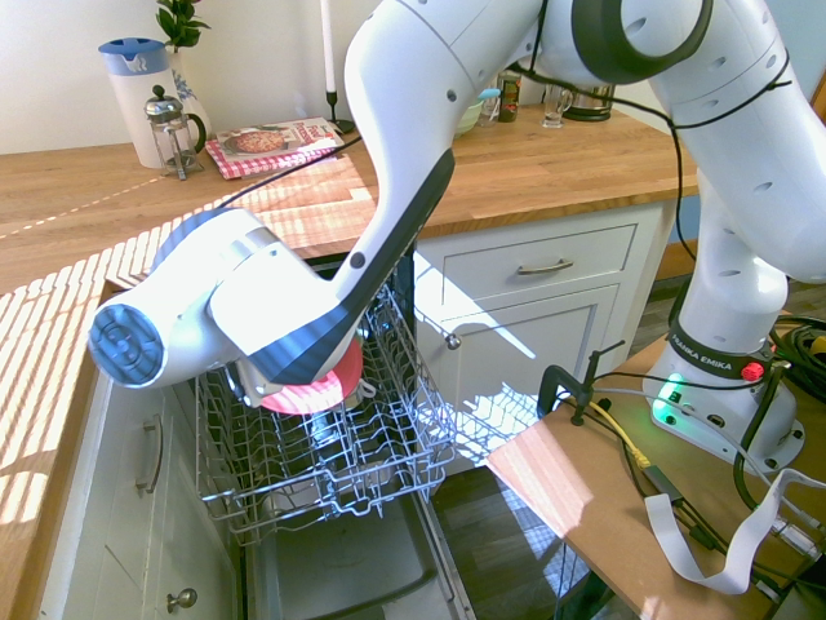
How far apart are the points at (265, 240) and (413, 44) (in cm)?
19.9
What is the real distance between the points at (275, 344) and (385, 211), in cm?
14.3
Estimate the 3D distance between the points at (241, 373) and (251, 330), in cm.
17.3
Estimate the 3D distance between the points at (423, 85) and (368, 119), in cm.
4.9
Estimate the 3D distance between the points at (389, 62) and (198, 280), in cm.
22.7
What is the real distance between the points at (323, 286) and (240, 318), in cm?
7.5
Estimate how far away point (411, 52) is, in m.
0.358
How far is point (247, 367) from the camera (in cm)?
57.2
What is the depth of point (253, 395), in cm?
58.3
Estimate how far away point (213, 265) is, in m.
0.414
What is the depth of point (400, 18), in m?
0.356
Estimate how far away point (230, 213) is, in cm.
43.1
